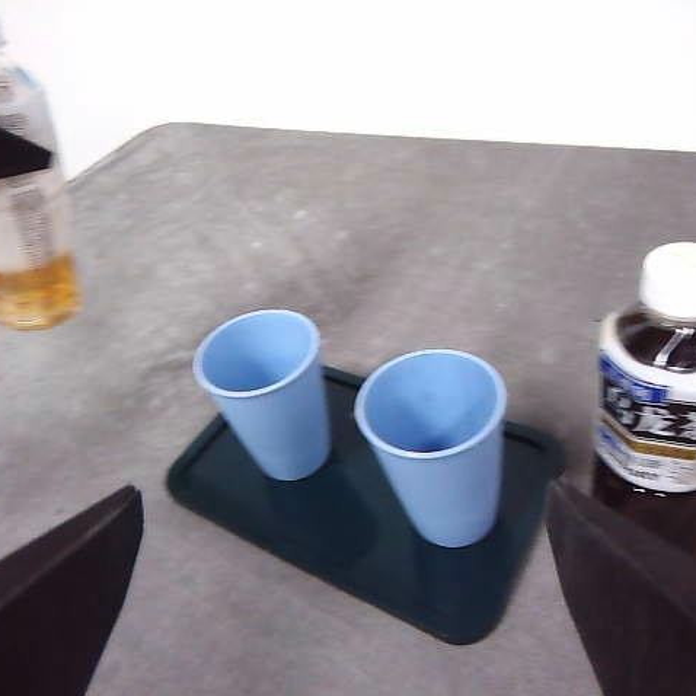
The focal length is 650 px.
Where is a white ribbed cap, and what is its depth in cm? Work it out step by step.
Position in the image: (686, 280)
Edges: (681, 317), (691, 243)
Apparent span = sqrt((691 - 681)**2 + (317 - 243)**2) = 75 px
Physical span ~ 3.2 cm
Distance from the camera = focal length * physical span / apparent span = 650 * 3.2 / 75 = 27.7 cm
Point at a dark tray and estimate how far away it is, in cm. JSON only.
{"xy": [337, 523], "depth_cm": 44.5}
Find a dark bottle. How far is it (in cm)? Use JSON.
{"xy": [676, 356], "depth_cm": 26.8}
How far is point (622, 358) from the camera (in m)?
0.281
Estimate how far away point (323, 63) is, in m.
0.843
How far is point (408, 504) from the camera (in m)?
0.392
